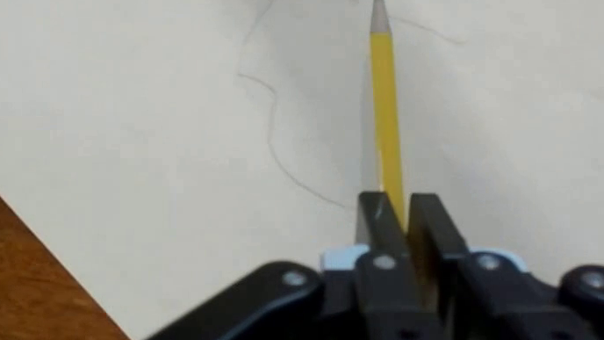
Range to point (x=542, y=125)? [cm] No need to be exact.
about 23 centimetres

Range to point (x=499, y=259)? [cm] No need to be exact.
about 13 centimetres

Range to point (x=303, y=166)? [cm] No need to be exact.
about 23 centimetres

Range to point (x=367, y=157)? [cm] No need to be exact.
about 23 centimetres

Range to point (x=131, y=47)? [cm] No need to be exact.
about 24 centimetres

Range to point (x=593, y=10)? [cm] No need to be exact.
about 24 centimetres

